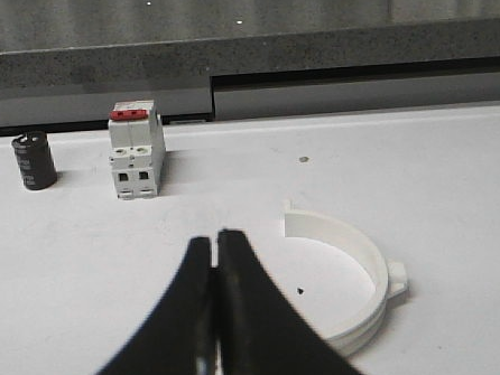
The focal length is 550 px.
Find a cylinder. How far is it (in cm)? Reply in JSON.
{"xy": [31, 150], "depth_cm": 48.7}
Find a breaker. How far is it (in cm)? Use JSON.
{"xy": [133, 124], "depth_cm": 46.2}
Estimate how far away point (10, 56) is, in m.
0.55
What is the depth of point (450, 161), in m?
0.49
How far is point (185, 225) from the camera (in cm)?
43.6
